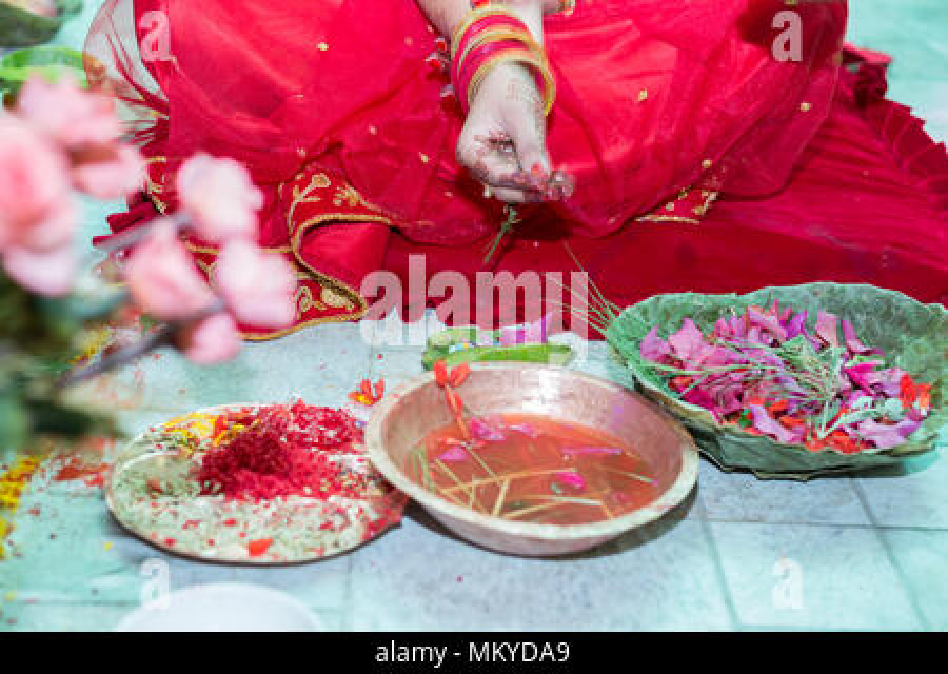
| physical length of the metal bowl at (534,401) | 0.26 m |
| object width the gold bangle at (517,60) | 0.07 m |
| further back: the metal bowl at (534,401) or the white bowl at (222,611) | the metal bowl |
